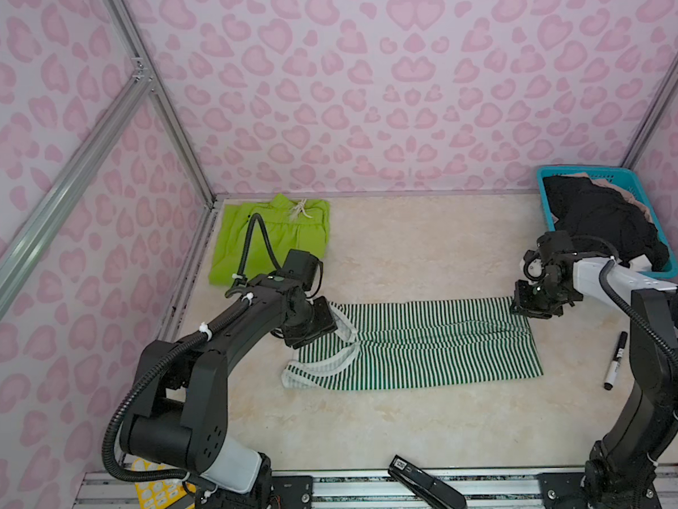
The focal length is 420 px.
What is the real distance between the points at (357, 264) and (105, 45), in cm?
70.2
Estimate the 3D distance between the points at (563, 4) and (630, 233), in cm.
53.1
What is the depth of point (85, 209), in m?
0.798
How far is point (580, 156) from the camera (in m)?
1.177
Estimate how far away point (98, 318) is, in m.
0.823
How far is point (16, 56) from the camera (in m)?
0.651
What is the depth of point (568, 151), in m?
1.157
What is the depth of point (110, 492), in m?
0.765
